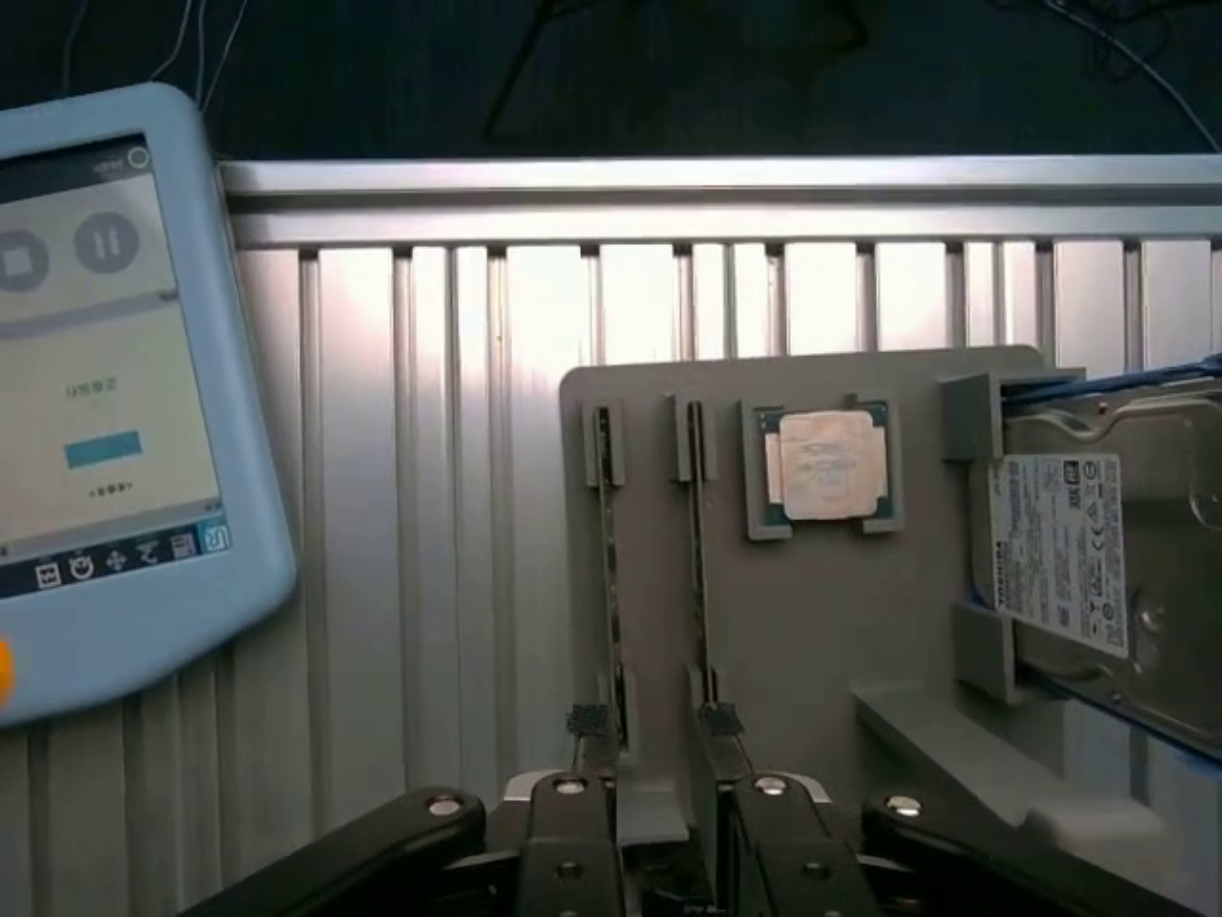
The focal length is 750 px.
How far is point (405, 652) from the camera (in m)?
0.318
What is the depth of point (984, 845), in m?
0.087
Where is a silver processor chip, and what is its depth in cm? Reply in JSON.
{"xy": [825, 465], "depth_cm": 30.3}
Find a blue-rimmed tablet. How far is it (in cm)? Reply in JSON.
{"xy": [98, 383], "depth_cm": 28.6}
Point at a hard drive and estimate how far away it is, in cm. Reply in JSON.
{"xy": [1098, 553], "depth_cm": 23.3}
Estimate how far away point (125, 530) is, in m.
0.283
